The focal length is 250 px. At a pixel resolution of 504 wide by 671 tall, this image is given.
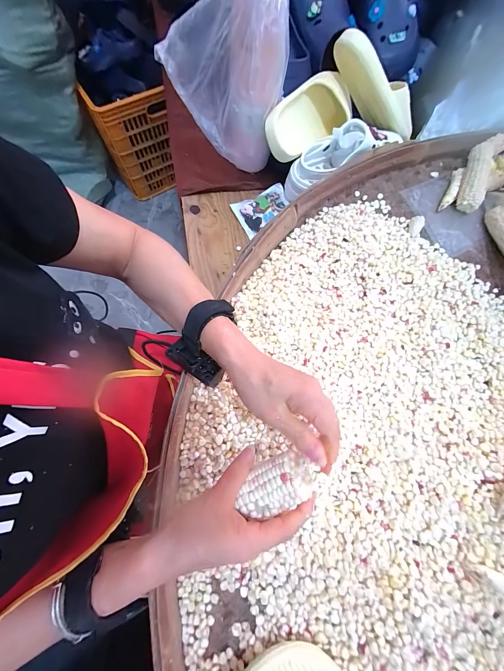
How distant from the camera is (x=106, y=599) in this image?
0.192m

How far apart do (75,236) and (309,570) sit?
0.425 m

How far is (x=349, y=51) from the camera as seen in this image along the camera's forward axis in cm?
42.2

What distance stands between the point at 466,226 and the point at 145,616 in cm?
94.7

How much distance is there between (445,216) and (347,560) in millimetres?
582

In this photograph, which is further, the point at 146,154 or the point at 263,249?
the point at 146,154

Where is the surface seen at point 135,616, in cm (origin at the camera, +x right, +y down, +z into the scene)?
(-21.8, 52.4, 46.6)

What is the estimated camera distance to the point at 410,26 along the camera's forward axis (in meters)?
0.481

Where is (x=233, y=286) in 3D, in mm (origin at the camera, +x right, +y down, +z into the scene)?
(-28, -75, 383)

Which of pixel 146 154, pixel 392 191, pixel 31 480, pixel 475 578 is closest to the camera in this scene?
pixel 31 480

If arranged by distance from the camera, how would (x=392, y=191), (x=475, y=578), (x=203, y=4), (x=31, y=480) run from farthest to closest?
(x=392, y=191)
(x=203, y=4)
(x=475, y=578)
(x=31, y=480)

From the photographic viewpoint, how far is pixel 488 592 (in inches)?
11.66

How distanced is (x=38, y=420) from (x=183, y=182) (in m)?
0.513

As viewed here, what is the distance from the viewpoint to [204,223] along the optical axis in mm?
495

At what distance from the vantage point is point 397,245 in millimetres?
440

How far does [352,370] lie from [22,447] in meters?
0.365

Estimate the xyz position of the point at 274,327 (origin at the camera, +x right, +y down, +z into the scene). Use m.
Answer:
(0.035, -0.012, 0.387)

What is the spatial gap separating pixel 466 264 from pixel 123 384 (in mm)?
582

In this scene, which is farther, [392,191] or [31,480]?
[392,191]

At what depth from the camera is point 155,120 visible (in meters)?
0.940

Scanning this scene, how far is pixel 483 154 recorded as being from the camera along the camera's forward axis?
1.439 feet

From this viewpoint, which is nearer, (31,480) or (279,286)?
(31,480)

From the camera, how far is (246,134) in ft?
1.499
